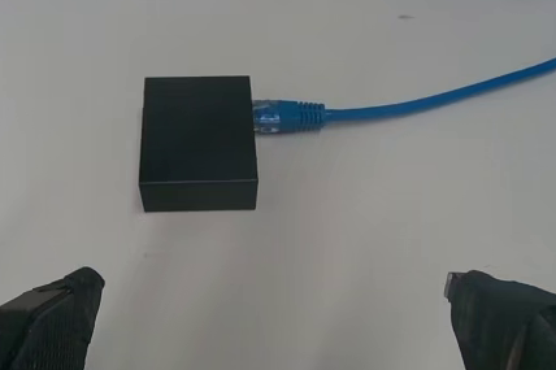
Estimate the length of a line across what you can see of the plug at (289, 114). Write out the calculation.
Real size ≈ 1.3 cm
Endpoints: (289, 100), (289, 133)
Size in the image = 133 − 100 = 33 px
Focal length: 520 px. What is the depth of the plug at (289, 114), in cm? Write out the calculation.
Depth = focal length × real size / size in the image = 520 × 1.3 / 33 = 20.5 cm
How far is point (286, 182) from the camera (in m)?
0.210
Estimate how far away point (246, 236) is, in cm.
19.9
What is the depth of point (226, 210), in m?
0.205
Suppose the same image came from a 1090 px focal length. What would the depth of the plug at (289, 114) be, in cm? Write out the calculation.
Depth = focal length × real size / size in the image = 1090 × 1.3 / 33 = 42.9 cm
